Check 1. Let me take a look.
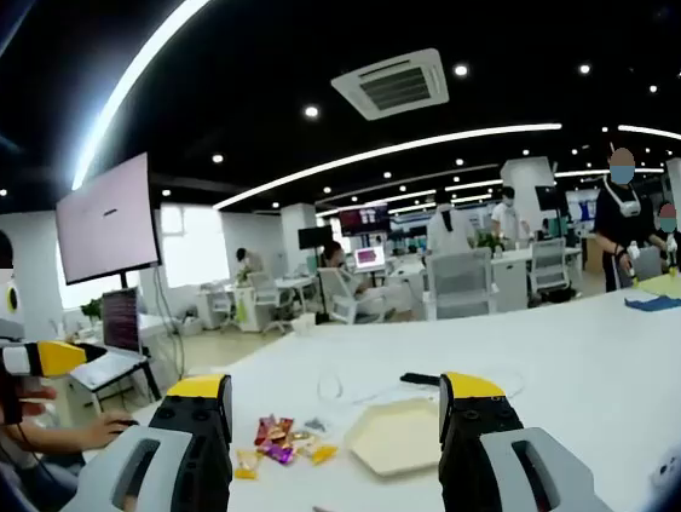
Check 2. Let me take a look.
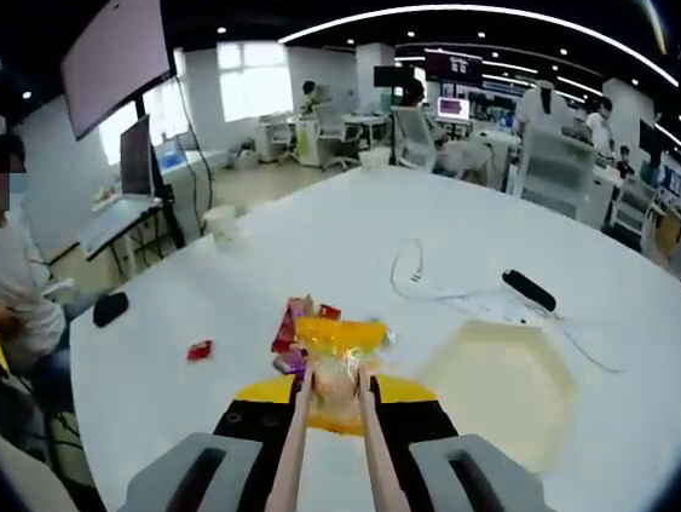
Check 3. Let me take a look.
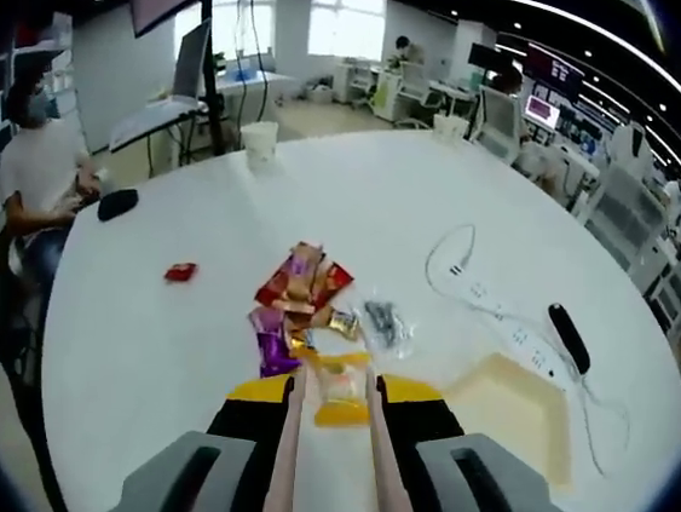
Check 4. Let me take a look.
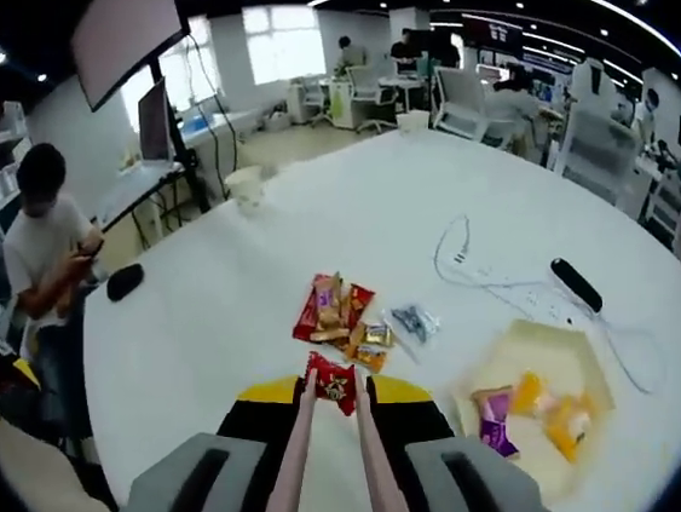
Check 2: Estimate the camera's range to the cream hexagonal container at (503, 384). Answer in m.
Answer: Looking through the camera, the cream hexagonal container at (503, 384) is about 0.24 m away.
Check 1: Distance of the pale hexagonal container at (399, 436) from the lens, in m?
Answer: The pale hexagonal container at (399, 436) has a depth from the camera of 0.38 m.
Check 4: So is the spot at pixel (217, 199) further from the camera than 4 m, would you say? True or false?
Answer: false
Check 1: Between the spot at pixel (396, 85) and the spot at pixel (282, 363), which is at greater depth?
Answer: From the camera's viewpoint, the farther of the spot at pixel (396, 85) and the spot at pixel (282, 363) is the spot at pixel (396, 85).
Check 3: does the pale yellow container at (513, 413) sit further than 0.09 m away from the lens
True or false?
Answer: true
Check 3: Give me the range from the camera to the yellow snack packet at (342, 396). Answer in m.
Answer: The yellow snack packet at (342, 396) appears at a camera distance of 0.19 m.
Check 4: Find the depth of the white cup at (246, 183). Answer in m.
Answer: The z-distance from the camera to the white cup at (246, 183) is 0.45 m.
